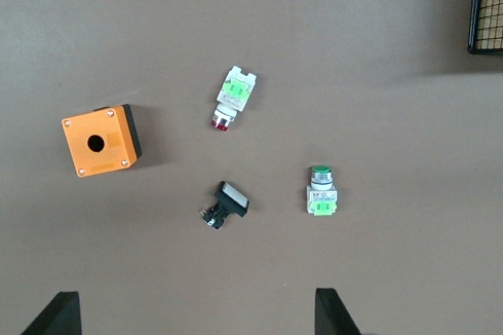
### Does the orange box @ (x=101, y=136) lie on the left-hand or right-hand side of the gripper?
Left

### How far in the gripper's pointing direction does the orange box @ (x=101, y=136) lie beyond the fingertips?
Around 33.2 cm

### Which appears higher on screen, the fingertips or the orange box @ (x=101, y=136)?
The orange box @ (x=101, y=136)

